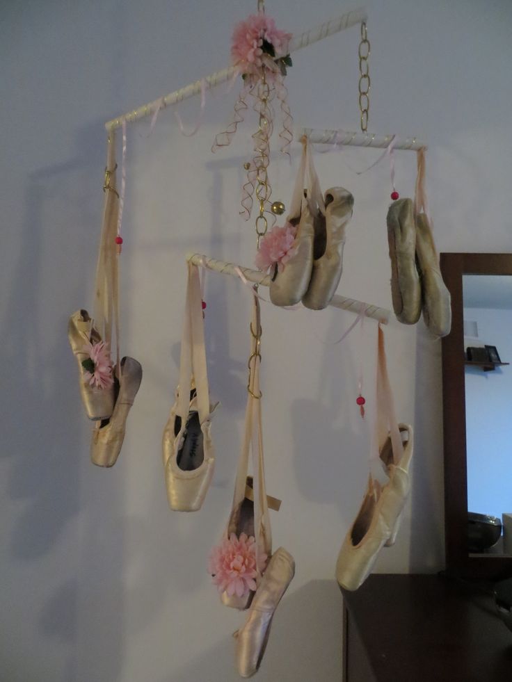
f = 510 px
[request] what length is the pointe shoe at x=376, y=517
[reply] roughly 22.8 cm
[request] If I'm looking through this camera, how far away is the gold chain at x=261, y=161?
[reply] roughly 71.6 cm
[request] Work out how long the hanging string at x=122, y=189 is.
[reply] roughly 20.8 cm
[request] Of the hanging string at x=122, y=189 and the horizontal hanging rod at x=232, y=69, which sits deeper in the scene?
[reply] the hanging string
